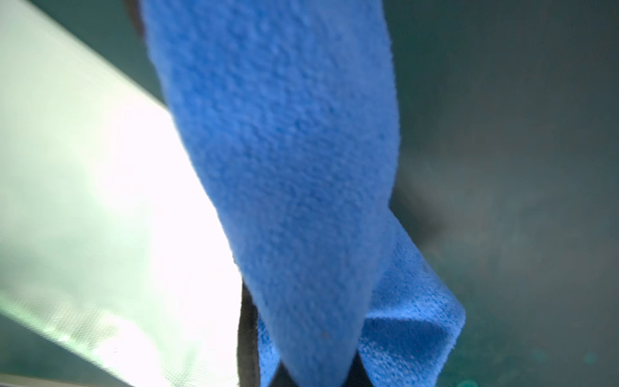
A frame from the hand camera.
### Is the point at (174, 224) farther from the camera than the point at (64, 358)?
A) Yes
B) No
B

### in the picture how much farther away the point at (70, 138) is than the point at (560, 166)
No need to be exact.
3 cm

### Which is farther from the spot the photo was taken from, the point at (434, 305) or the point at (354, 358)?
A) the point at (354, 358)
B) the point at (434, 305)
B

### Range to the point at (463, 83)?
A) 8 cm
B) 12 cm
B

